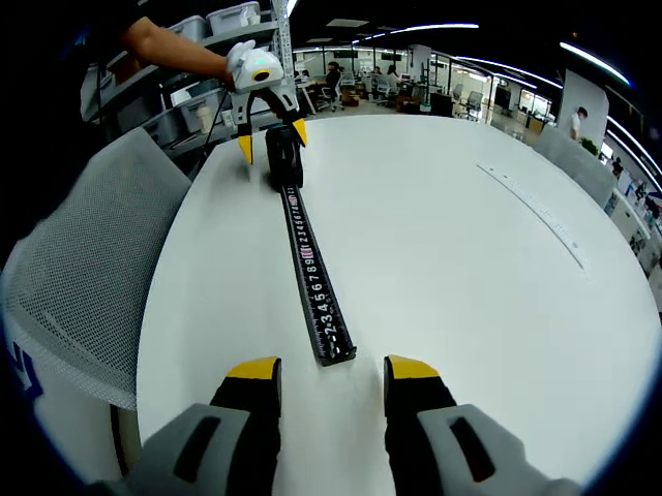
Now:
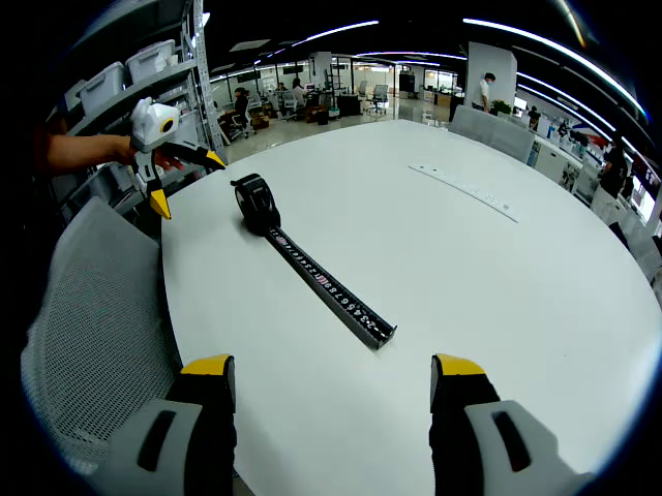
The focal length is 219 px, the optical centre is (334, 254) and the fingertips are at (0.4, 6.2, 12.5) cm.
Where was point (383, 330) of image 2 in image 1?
[340, 344]
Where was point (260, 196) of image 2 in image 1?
[282, 146]
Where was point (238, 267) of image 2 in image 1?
[239, 217]
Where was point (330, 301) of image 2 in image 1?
[301, 281]
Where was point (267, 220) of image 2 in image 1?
[287, 176]
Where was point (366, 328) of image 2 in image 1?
[321, 332]
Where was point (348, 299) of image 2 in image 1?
[322, 286]
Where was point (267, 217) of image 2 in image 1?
[288, 172]
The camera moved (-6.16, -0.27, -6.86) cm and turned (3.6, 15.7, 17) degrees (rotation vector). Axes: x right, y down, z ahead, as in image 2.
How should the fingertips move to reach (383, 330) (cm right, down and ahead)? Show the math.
Match in image 1: (340, 344)
Lens distortion: small
With the camera's turn undone = (340, 344) rotated by (-3.6, -15.7, -17) degrees = (309, 365)
Shift in x = 309 - 383 = -74 px
Pixels from centre = 309 - 334 = -25 px
Depth = (focal length * move right - pixels from centre * move ahead) / shift = (219 * (-6.16) - (-25) * (-6.86)) / (-74) = (-1349.04 - 171.5) / (-74) = -1520.54 / (-74) = 20.5 cm
Right of the camera ~ 4.8 cm
Down from the camera ~ 7.6 cm
From the fingertips = (right, down, depth) - fingertips = (4.8, 7.6, 20.5) - (0.4, 6.2, 12.5) = (4.4, 1.4, 8.0) cm
Between the fingers? no
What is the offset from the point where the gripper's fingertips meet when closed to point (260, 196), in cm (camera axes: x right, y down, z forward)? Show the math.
Match in image 1: (282, 146)
Lens distortion: noticeable, but triangulation still works here
With the camera's turn undone = (282, 146) rotated by (-3.6, -15.7, -17) degrees = (184, 181)
Shift in x = 184 - 260 = -76 px
Pixels from centre = 184 - 334 = -150 px
Depth = (focal length * move right - pixels from centre * move ahead) / shift = (219 * (-6.16) - (-150) * (-6.86)) / (-76) = (-1349.04 - 1029) / (-76) = -2378.04 / (-76) = 31.3 cm
Right of the camera ~ -11.4 cm
Down from the camera ~ -8.9 cm
From the fingertips = (right, down, depth) - fingertips = (-11.4, -8.9, 31.3) - (0.4, 6.2, 12.5) = (-11.8, -15.1, 18.8) cm
Between the fingers? no
